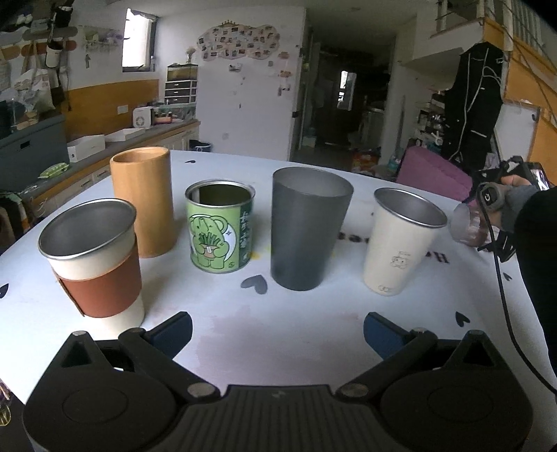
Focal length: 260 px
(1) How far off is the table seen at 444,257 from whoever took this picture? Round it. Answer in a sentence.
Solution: The distance from the camera to the table seen at 444,257 is 13 in.
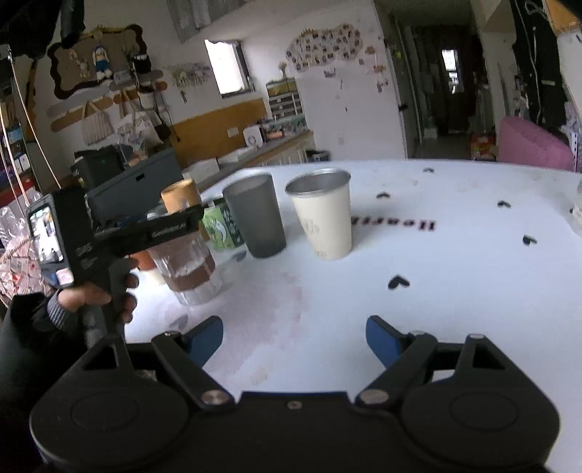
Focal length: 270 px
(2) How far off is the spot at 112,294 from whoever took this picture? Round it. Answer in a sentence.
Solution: The distance from the camera to the spot at 112,294 is 8 in.
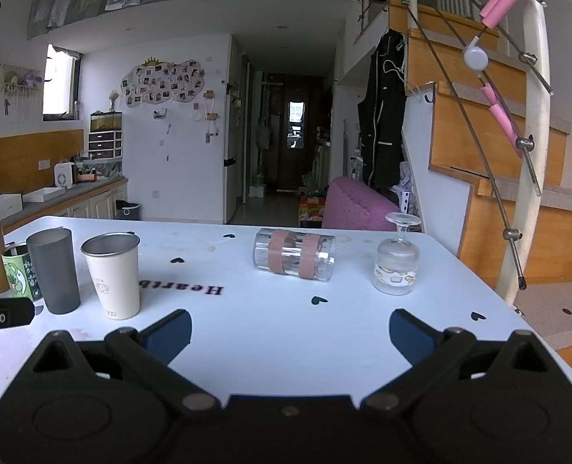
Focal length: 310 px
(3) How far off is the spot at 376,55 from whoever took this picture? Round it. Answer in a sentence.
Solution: The distance from the camera to the spot at 376,55 is 45 in.
